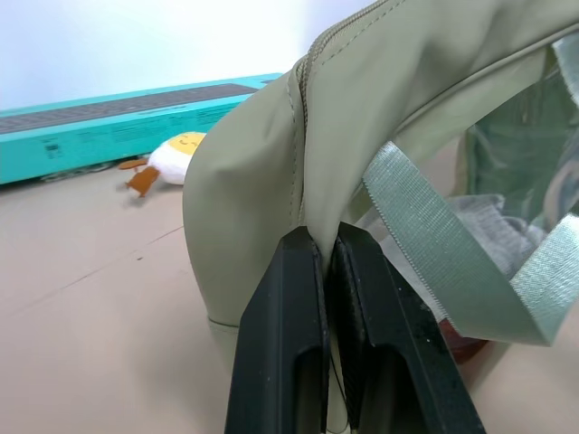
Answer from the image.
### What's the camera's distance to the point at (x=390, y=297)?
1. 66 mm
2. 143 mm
1

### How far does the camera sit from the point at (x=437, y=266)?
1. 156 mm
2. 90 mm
2

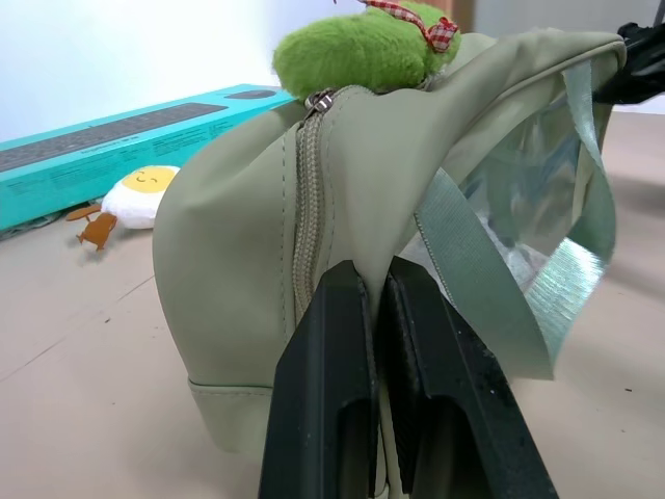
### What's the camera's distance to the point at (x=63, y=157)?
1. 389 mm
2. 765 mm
1

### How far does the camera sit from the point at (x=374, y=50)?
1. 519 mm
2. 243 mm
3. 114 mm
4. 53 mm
3

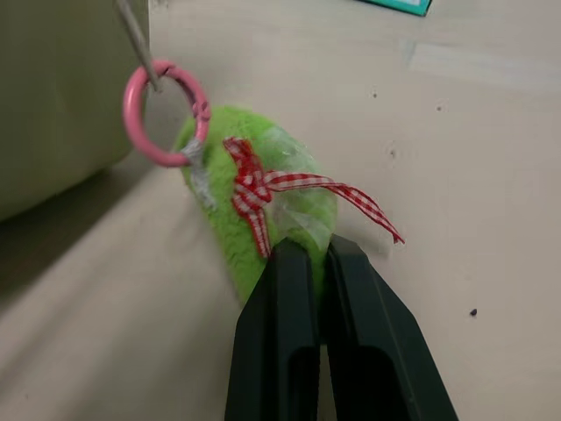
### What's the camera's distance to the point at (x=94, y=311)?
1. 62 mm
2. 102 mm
2

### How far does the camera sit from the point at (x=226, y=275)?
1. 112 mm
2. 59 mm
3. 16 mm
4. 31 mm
1

